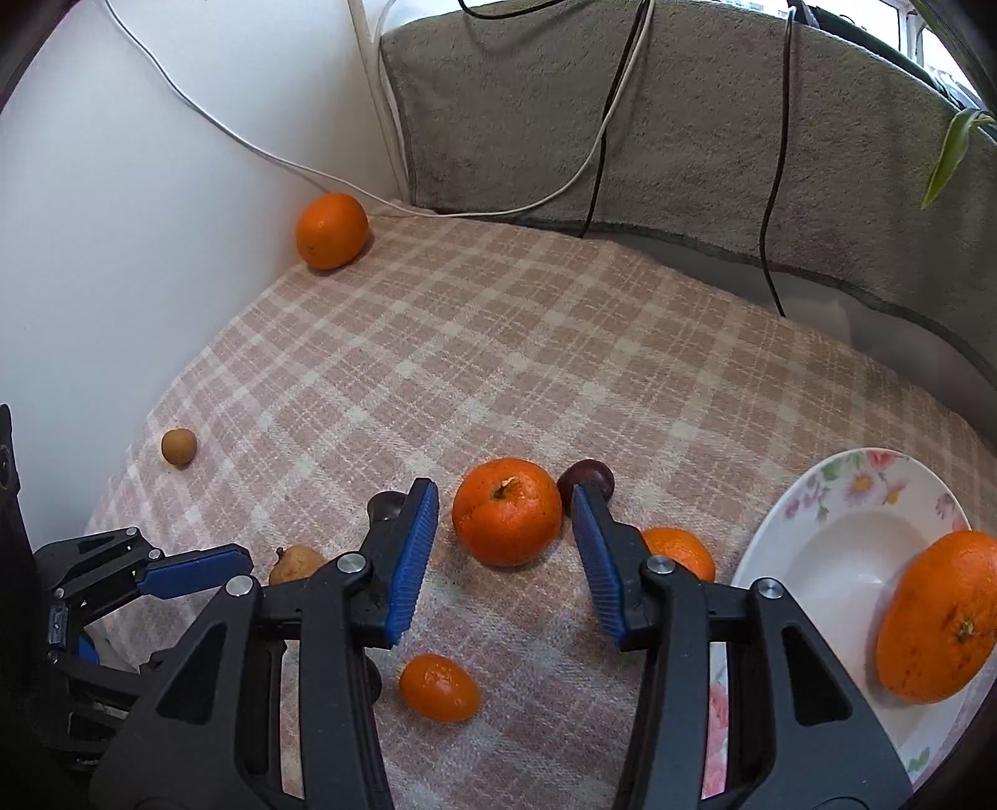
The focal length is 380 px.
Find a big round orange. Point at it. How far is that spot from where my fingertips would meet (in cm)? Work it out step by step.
Where the fingertips would meet: pixel (504, 499), depth ≈ 12.9 cm
Big round orange: pixel (506, 505), depth ≈ 12.4 cm
Ahead = object depth − fingertip depth = 12.4 − 12.9 = -0.5 cm
Right of the fingertips ≈ 0.1 cm
Down from the fingertips ≈ 0.1 cm
Distance = √(ahead² + right² + down²) = √((-0.5)² + 0.1² + 0.1²) = 0.5 cm
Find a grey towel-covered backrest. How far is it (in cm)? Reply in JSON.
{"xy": [500, 105], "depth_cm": 24.0}
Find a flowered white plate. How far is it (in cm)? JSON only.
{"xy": [804, 538], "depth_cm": 10.4}
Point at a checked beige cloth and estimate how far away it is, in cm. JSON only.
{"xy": [462, 344], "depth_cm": 22.0}
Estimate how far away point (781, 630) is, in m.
0.049
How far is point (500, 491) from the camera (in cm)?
12.8
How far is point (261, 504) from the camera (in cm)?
16.6
